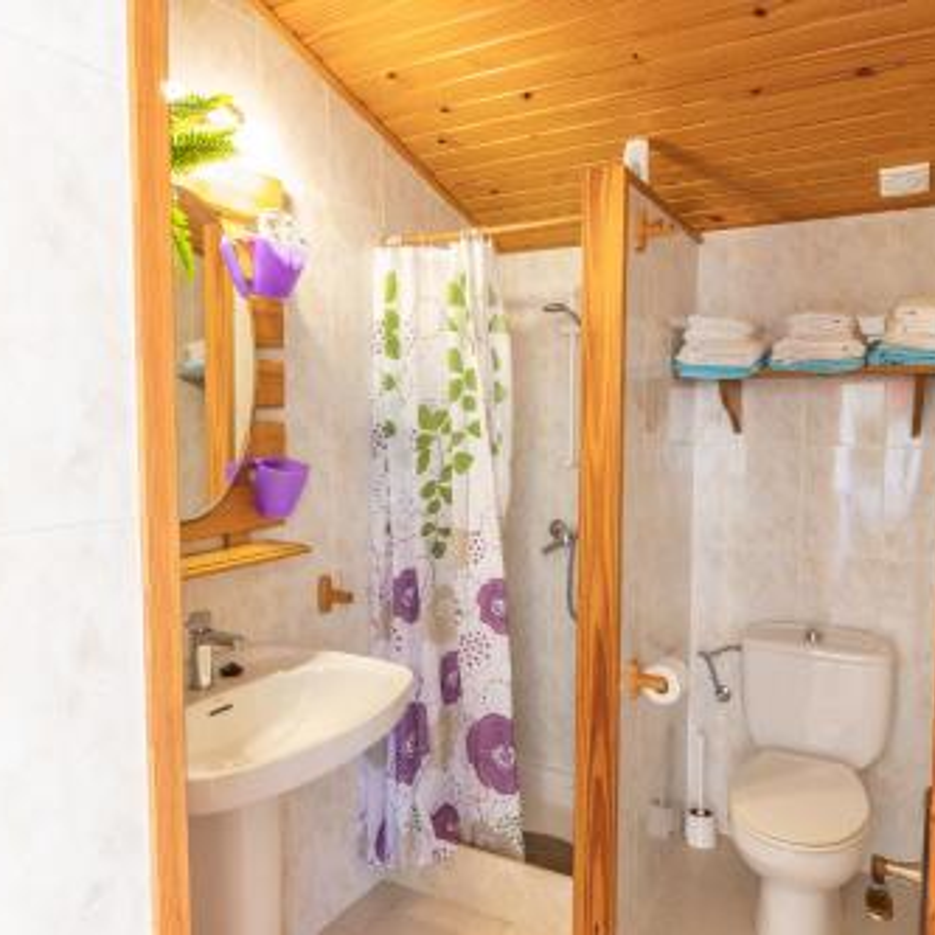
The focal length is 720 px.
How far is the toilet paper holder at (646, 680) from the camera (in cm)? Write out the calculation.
Opposite edges: (628, 680), (669, 680)
True span ≈ 10.1 cm
Span in the image = 669 - 628 = 41 px
Distance = focal length × true span / span in the image = 720 × 10.1 / 41 = 177.4 cm
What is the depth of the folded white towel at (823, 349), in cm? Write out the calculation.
Opposite edges: (771, 349), (866, 351)
True span ≈ 28.2 cm
Span in the image = √((866 - 771)² + (351 - 349)²) = 95 px
Distance = focal length × true span / span in the image = 720 × 28.2 / 95 = 213.7 cm
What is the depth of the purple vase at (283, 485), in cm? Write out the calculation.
Opposite edges: (279, 456), (279, 521)
True span ≈ 16.7 cm
Span in the image = 521 - 456 = 65 px
Distance = focal length × true span / span in the image = 720 × 16.7 / 65 = 185.0 cm
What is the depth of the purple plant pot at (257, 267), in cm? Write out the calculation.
Opposite edges: (224, 265), (304, 265)
True span ≈ 19.7 cm
Span in the image = 304 - 224 = 80 px
Distance = focal length × true span / span in the image = 720 × 19.7 / 80 = 177.3 cm
